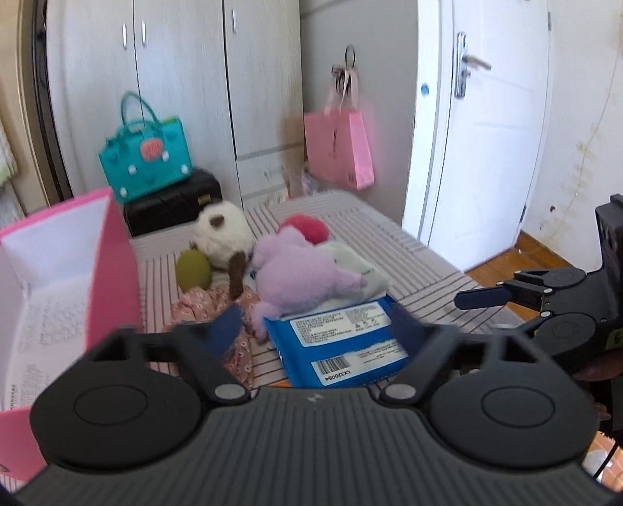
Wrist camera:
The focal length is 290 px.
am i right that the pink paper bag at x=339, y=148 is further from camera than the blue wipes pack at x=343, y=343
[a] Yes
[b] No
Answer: a
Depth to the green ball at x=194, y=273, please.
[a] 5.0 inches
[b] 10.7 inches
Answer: b
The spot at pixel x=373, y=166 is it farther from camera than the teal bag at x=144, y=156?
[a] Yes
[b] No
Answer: a
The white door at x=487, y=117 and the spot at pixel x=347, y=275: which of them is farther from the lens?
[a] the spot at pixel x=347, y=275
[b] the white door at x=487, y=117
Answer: b
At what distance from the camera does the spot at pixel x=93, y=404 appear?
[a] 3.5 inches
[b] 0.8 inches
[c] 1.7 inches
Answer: c
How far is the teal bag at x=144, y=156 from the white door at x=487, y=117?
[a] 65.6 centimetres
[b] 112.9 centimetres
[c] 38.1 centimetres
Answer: b
